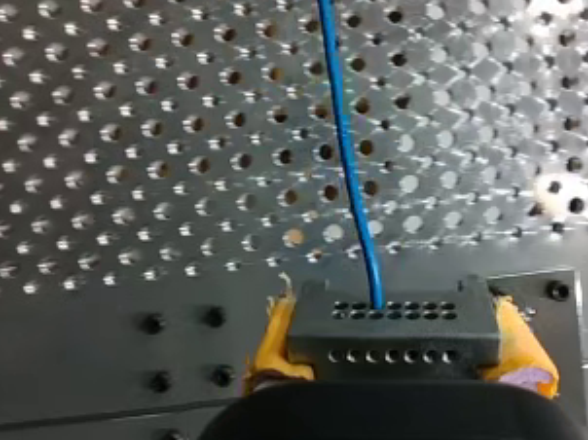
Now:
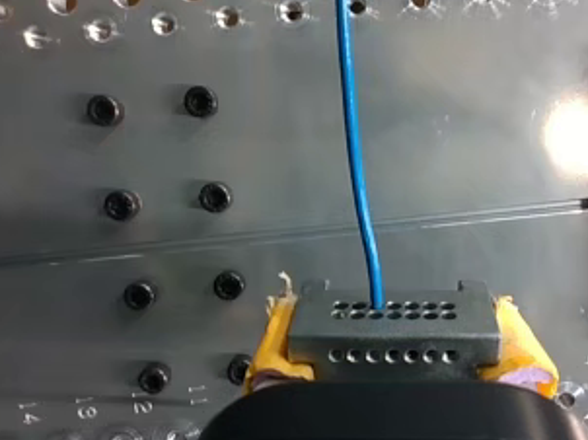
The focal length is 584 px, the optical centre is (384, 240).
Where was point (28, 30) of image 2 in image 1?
[108, 274]
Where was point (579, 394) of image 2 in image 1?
out of view
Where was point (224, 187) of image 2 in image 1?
[231, 369]
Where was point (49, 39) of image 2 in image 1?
[122, 279]
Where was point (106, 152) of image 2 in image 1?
[155, 348]
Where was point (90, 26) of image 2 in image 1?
[148, 271]
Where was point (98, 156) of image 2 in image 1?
[150, 350]
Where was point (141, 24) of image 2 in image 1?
[180, 269]
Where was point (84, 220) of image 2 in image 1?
[139, 391]
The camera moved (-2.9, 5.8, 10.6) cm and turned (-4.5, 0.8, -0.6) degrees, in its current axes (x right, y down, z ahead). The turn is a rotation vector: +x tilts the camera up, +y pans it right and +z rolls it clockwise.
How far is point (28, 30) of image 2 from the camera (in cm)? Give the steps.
Match in image 1: (108, 274)
Lens distortion: small
With the camera's turn undone = (108, 274) rotated by (4.5, -0.8, 0.6) degrees = (98, 225)
Parallax in y = 225 - 30 = 195 px
Pixels from centre = 225 - 240 = -15 px
Depth = (focal length * move down - pixels from centre * move ahead) / parallax = (584 * 5.8 - (-15) * 10.6) / 195 = (3387.2 - (-159)) / 195 = 3546.2 / 195 = 18.2 cm
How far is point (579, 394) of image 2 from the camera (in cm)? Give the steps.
Match in image 1: out of view, so can't triangulate
Depth ≈ 21.0 cm
